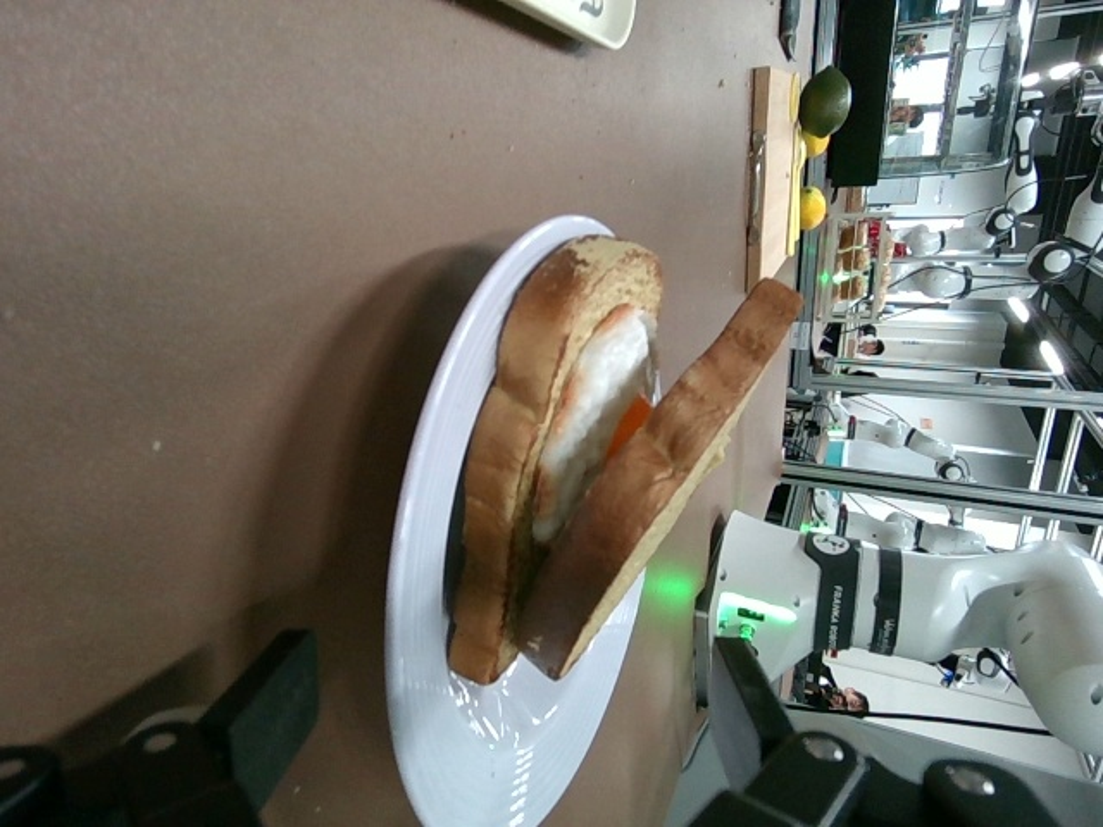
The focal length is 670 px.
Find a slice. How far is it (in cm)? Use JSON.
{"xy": [629, 509], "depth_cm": 18.0}
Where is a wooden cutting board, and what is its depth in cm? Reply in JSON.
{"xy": [776, 90], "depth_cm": 73.7}
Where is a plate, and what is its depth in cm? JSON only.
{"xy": [488, 753], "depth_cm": 22.1}
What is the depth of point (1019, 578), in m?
0.657
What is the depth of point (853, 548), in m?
0.700
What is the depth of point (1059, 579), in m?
0.637
